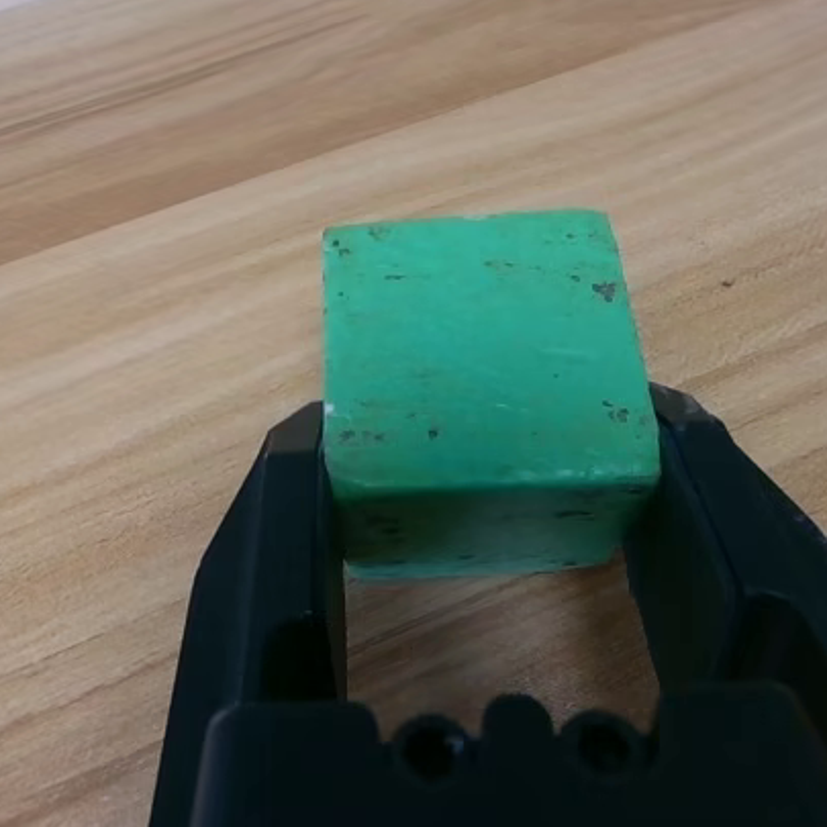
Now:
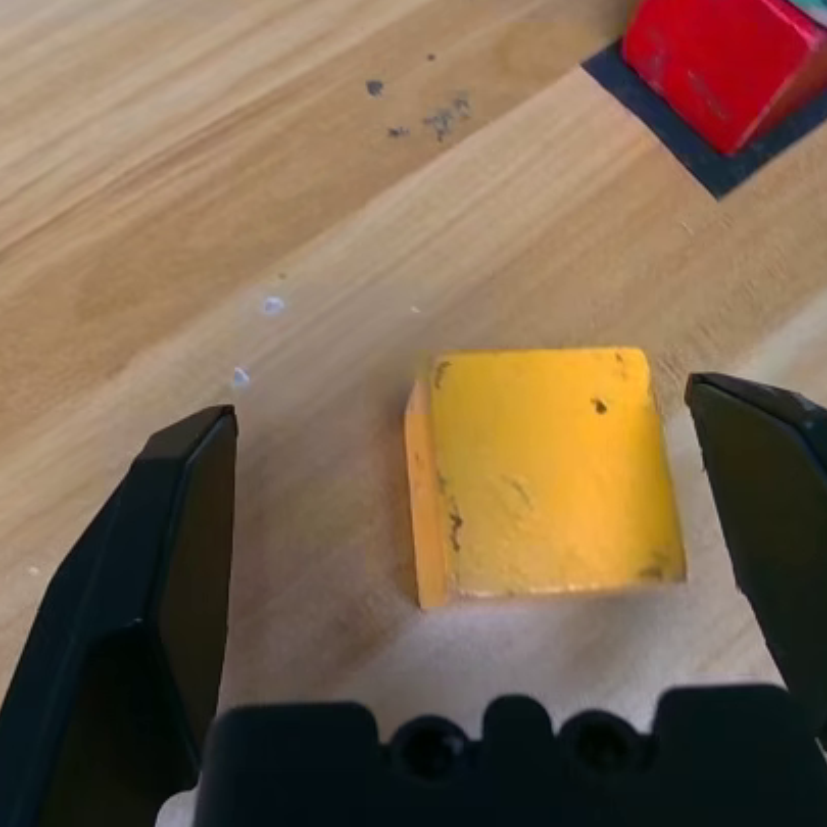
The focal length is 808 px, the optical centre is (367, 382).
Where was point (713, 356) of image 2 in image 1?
out of view
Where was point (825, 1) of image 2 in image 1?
out of view
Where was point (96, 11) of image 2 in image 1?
hidden
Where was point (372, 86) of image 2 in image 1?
hidden
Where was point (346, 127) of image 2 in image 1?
hidden
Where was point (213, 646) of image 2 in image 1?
on the gripper
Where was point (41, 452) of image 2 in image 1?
out of view
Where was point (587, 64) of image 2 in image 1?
out of view
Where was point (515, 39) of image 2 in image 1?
out of view
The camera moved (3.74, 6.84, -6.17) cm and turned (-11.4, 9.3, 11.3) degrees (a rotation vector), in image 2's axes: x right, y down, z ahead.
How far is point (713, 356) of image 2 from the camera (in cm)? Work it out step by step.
Same point in image 1: out of view, so can't triangulate
Depth by eye: about 17.8 cm
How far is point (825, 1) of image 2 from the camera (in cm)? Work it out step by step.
Same point in image 1: out of view, so can't triangulate
Depth by eye: about 15.3 cm
